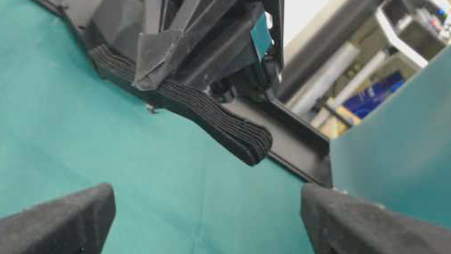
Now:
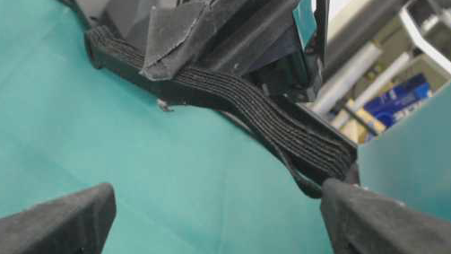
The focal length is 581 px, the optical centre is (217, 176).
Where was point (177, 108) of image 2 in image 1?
[162, 110]
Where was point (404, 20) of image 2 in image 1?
[380, 20]
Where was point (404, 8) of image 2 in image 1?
[380, 8]
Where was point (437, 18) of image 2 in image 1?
[410, 17]
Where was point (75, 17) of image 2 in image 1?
[65, 26]
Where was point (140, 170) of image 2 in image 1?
[128, 163]
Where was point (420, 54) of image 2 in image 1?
[396, 52]
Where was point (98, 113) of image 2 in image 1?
[88, 113]
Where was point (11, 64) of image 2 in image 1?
[9, 70]
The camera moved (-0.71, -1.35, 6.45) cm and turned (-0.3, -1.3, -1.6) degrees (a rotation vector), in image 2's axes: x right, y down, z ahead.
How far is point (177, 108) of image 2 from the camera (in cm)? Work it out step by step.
Match in image 1: (162, 110)
Lens distortion: small
With the camera's turn undone = (162, 110) rotated by (0.3, 1.3, 1.6) degrees = (177, 106)
Disparity in y = 106 - 108 = -2 px, too small to triangulate
Estimated depth ≈ 69.0 cm
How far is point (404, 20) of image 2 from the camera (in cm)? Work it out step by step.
Match in image 1: (380, 20)
Lens distortion: small
With the camera's turn undone = (380, 20) rotated by (0.3, 1.3, 1.6) degrees = (399, 21)
Disparity in x = 399 - 404 = -5 px, too small to triangulate
Estimated depth ≈ 258.7 cm
